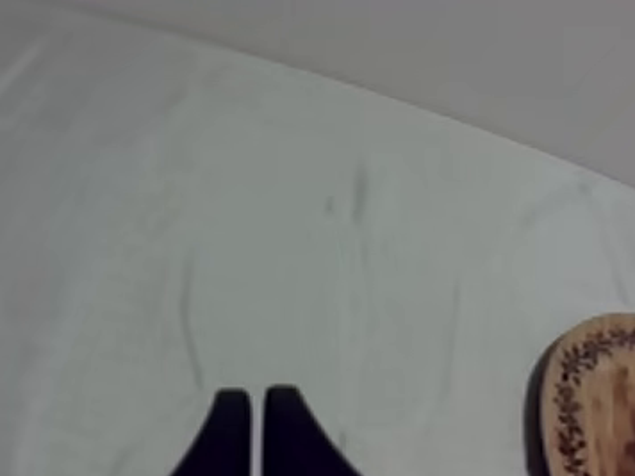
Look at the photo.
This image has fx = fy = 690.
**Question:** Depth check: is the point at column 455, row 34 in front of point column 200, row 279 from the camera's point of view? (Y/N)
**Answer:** N

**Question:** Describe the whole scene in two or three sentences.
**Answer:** The camera looks at a mostly empty, pale surface with faint grey streaks and a slanted edge near the top. A round, tan object with a dark decorative pattern around its border is partly visible at the lower right. Two dark gripper tips show at the bottom of the picture.

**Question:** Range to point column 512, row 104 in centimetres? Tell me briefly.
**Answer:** Estimated at 68.5 cm.

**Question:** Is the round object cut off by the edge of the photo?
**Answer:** Yes, part of it is outside the right side of the photo.

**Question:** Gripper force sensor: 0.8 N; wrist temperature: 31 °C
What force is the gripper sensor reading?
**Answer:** The gripper force sensor reads 0.8 N.

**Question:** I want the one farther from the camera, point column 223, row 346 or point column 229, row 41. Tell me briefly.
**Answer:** I'd go with point column 229, row 41.

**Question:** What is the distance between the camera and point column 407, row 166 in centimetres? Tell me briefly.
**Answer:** About 58.0 cm from the camera.

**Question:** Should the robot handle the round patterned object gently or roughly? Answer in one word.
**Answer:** Gently

